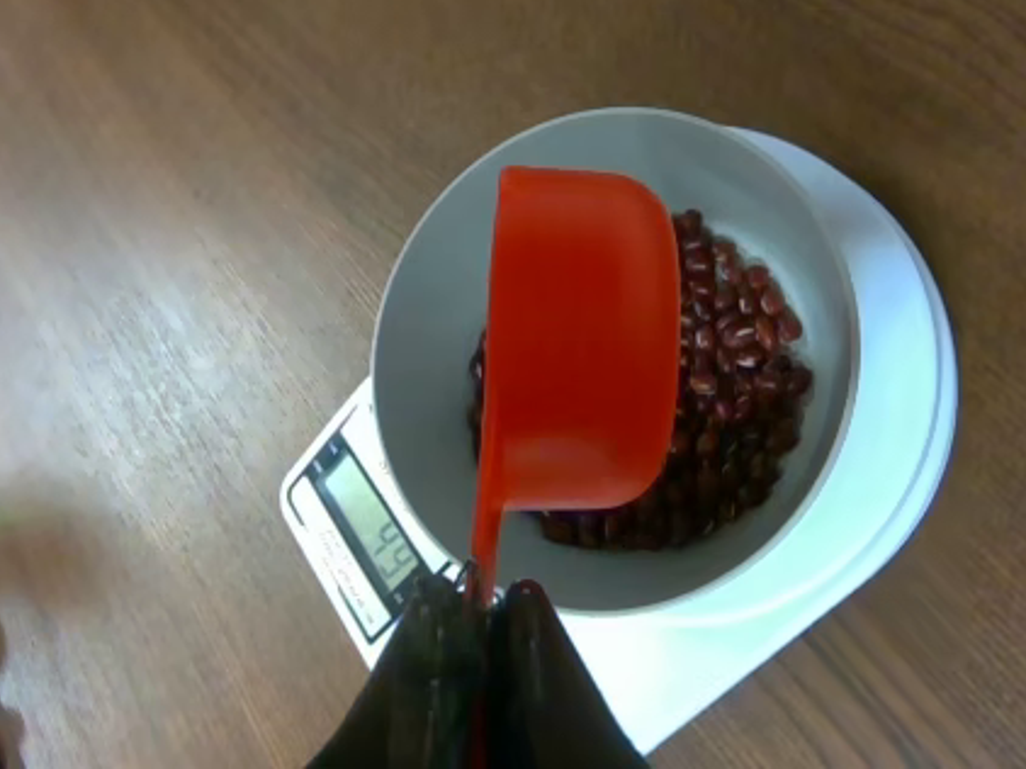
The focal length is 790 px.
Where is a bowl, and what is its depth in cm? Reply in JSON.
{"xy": [672, 149], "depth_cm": 19.7}
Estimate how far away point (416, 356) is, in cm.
21.8
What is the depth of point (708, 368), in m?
0.209
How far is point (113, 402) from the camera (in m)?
0.387
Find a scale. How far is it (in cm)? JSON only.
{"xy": [698, 643], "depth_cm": 21.9}
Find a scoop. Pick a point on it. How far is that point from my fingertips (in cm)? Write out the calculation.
Where the fingertips would meet: at (492, 620), depth ≈ 9.5 cm
Scoop: at (584, 254), depth ≈ 10.5 cm
Forward = object depth - fingertip depth = 10.5 - 9.5 = 1.0 cm
Right of the fingertips ≈ 1.2 cm
Down from the fingertips ≈ -4.5 cm
Straight-line distance = sqrt(forward^2 + right^2 + down^2) = sqrt(1.0^2 + 1.2^2 + (-4.5)^2) = 4.8 cm
